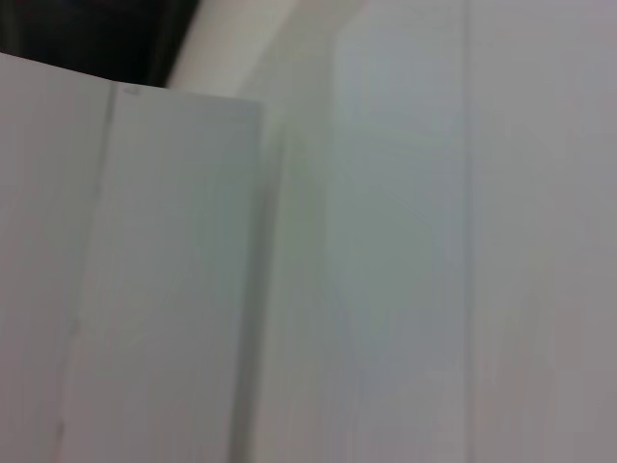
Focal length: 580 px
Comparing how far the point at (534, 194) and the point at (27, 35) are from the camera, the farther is the point at (27, 35).
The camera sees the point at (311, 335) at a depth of 102.6 cm.
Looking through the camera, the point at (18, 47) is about 378.9 cm away.
